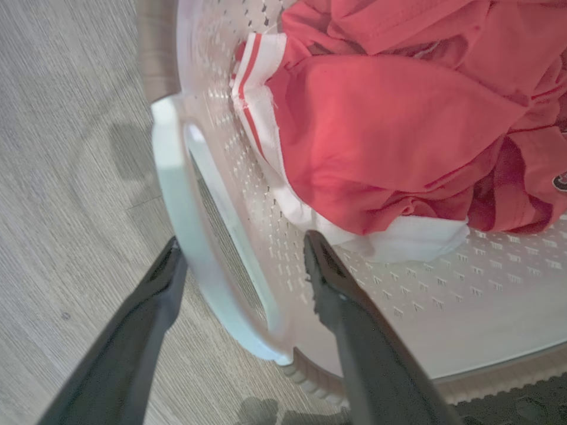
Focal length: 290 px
In the depth comparison of the spot at pixel (563, 90) and the spot at pixel (32, 172), the closer one is the spot at pixel (563, 90).
distance from the spot at pixel (41, 41) to the spot at pixel (284, 122) is roughly 0.204 metres
Depth comparison of the spot at pixel (126, 273) and the spot at pixel (5, 401): the farther is the spot at pixel (5, 401).
From the spot at pixel (390, 131) to the spot at pixel (563, 90) it is 0.131 metres.
In camera coordinates, the spot at pixel (41, 41) has a depth of 0.194 metres.
The spot at pixel (390, 131) sits 0.165 metres from the camera.
Looking through the camera, the spot at pixel (284, 122) is about 0.164 metres away.
Measured point to point, the spot at pixel (5, 401) and the spot at pixel (32, 172) are 0.328 metres apart.
